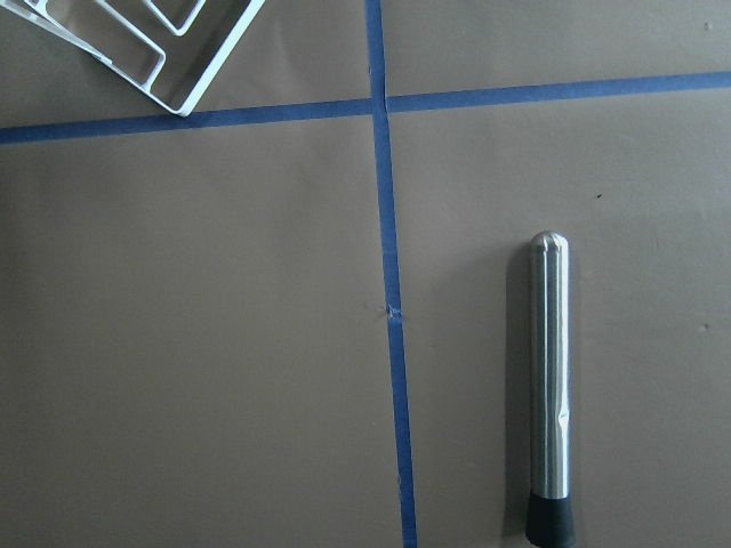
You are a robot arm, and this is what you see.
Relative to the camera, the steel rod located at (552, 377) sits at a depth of 34.5 centimeters.
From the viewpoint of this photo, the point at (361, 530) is 36.9 centimeters away.
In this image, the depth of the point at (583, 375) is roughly 35.5 centimeters.
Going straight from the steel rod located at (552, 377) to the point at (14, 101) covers 38.4 centimeters.
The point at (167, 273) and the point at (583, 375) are 28.3 centimeters apart.
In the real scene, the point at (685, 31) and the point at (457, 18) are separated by 14.2 centimeters, point to point.
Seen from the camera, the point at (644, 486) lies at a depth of 36.6 centimeters.
